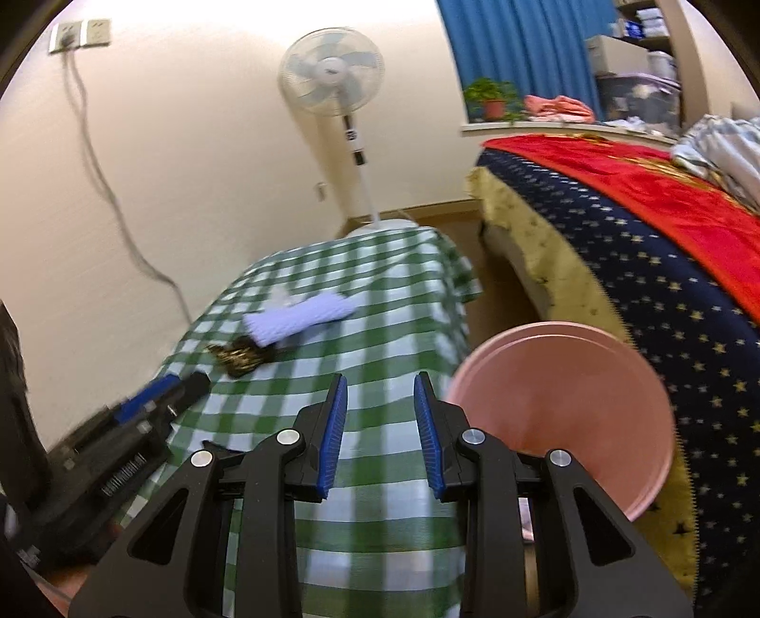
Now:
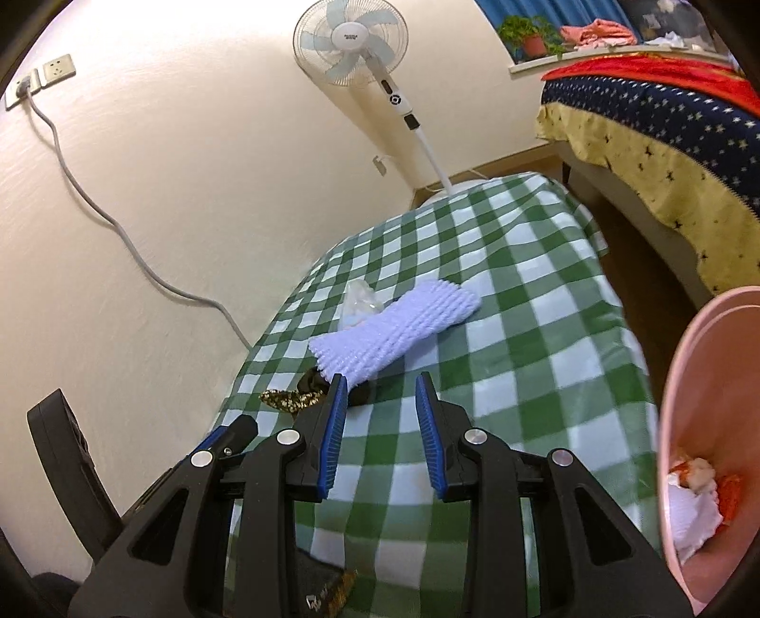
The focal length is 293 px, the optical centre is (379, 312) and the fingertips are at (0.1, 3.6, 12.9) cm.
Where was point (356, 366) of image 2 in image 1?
[268, 336]
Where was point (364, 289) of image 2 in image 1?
[285, 292]
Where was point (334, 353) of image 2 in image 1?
[259, 324]
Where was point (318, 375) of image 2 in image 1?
[246, 338]
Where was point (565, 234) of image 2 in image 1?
[428, 275]
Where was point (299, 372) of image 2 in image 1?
[231, 339]
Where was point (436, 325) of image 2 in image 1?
[324, 317]
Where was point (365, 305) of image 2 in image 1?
[283, 302]
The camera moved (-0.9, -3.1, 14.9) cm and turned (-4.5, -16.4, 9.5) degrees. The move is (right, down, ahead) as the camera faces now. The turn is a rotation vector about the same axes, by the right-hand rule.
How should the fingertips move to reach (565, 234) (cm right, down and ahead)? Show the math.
In image 1: (428, 275)
Lens distortion: too large to triangulate
Estimated depth ≈ 24.3 cm
Right of the camera ≈ 18.7 cm
Down from the camera ≈ -7.9 cm
Offset = (right, down, depth) - fingertips = (18.7, -7.9, 24.3) - (0.1, 3.6, 12.9) = (18.6, -11.5, 11.4) cm
Between the fingers? no
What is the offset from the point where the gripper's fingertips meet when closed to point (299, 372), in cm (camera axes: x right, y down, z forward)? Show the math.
In image 1: (231, 339)
Lens distortion: too large to triangulate
Estimated depth ≈ 33.2 cm
Right of the camera ≈ -9.5 cm
Down from the camera ≈ 7.1 cm
Offset = (right, down, depth) - fingertips = (-9.5, 7.1, 33.2) - (0.1, 3.6, 12.9) = (-9.6, 3.5, 20.3) cm
Between the fingers? no
